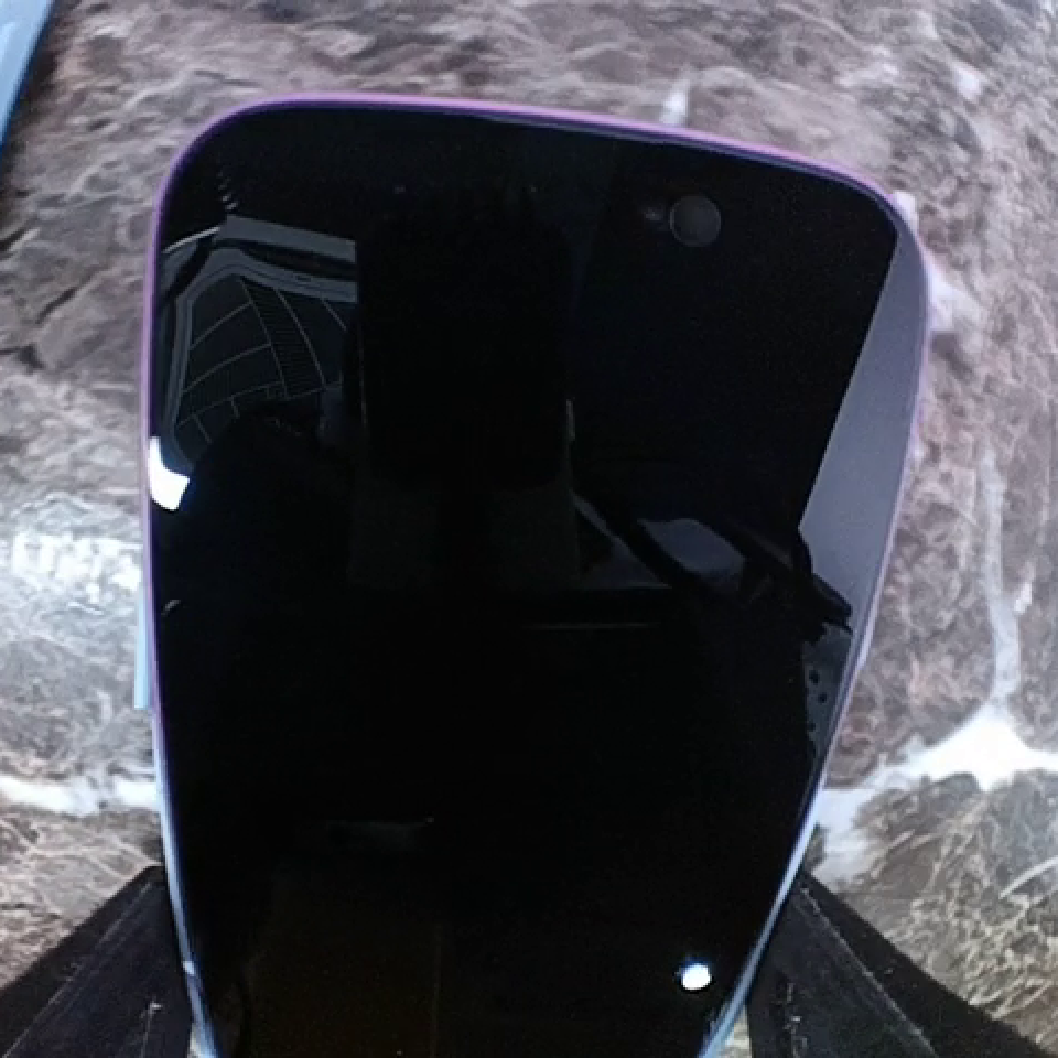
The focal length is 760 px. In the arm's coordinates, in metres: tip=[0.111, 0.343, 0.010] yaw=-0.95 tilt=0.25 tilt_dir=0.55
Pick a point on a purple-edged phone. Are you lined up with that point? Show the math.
Purple-edged phone: at (527, 397)
Where the gripper would land: (469, 914)
Gap right in the picture ≈ 0.005 m
Gap up in the picture ≈ 0.068 m
Picture right, in the arm's axes = (cos(yaw), sin(yaw)) = (cos(-0.95), sin(-0.95)) = (0.582, -0.813)
Picture up, in the arm's axes = (-sin(yaw), cos(yaw)) = (0.813, 0.582)
Move = gap right · picture right + gap up · picture up = 0.005 · (0.582, -0.813) + 0.068 · (0.813, 0.582) = (0.058, 0.036) m
New position = tip + move = (0.111, 0.343) + (0.058, 0.036) = (0.169, 0.379) m
Length of the move = √(0.058² + 0.036²) = 0.068 m
Lined up (within 0.02 m)? 0.068 ≥ 0.02, so no
